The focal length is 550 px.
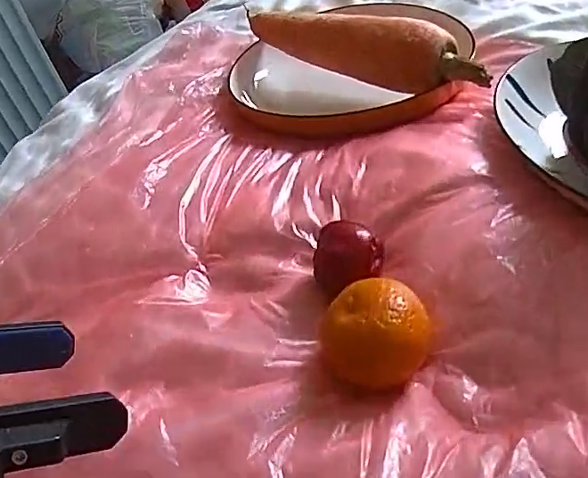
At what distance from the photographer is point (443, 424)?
0.586 feet

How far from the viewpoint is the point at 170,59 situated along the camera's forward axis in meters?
0.461

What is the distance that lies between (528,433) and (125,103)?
15.03 inches

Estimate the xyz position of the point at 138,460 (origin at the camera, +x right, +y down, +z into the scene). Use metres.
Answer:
(-0.065, 0.083, 0.200)

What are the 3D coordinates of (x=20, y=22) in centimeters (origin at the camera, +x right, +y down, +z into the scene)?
(-72.0, -59.0, 122.2)

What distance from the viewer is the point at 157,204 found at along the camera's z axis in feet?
1.039

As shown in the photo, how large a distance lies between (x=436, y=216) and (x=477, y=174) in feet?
0.114

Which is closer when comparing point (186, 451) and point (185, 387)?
point (186, 451)

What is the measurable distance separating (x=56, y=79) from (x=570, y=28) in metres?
1.354

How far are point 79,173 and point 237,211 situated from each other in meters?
0.139

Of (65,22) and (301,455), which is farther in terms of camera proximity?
(65,22)

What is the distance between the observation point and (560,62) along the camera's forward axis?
0.254m

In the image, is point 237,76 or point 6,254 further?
point 237,76

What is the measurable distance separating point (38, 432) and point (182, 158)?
22.9 cm

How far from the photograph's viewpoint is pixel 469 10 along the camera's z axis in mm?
406

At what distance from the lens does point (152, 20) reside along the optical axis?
1.441 m

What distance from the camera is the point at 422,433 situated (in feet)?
0.583

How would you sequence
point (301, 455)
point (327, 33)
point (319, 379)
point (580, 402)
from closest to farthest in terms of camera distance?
point (580, 402)
point (301, 455)
point (319, 379)
point (327, 33)

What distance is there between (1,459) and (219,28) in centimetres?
43.2

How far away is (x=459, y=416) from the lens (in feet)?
0.598

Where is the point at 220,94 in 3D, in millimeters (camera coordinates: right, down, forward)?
(-56, -108, 396)

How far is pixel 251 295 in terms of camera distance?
258 mm

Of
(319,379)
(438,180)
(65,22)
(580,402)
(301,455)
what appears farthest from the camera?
(65,22)
